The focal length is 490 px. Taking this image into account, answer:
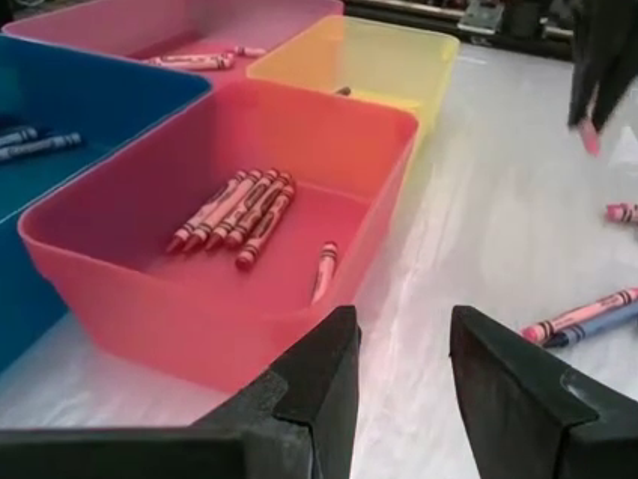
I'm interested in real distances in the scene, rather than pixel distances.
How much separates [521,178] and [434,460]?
0.853ft

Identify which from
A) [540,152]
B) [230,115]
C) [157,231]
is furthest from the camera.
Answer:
[540,152]

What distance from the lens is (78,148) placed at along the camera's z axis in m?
0.374

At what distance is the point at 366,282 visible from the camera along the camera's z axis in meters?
0.273

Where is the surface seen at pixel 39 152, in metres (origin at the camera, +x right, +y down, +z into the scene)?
(-0.199, -0.062, 0.365)

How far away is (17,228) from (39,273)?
0.020 m

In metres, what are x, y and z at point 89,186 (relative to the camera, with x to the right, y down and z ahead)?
(-0.102, -0.024, 0.226)

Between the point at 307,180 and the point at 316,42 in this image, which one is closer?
the point at 307,180

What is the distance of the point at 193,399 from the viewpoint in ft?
0.695

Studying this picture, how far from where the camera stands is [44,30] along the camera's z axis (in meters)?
0.400

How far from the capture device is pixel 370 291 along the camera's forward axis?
0.878ft

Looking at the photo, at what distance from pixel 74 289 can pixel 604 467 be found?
196mm

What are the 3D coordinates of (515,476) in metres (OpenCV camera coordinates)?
(0.030, 0.036, 0.070)

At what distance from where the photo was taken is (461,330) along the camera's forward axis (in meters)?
0.093

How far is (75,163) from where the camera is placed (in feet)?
1.172

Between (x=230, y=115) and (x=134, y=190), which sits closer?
(x=134, y=190)

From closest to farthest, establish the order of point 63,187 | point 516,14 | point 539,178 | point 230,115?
1. point 63,187
2. point 230,115
3. point 539,178
4. point 516,14

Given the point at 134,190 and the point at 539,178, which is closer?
the point at 134,190

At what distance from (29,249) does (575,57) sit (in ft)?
0.996

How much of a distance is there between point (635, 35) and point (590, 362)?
0.607ft

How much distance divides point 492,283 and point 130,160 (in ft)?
0.676

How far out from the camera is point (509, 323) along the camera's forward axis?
0.252 metres

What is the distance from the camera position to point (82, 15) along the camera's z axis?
42.9 cm
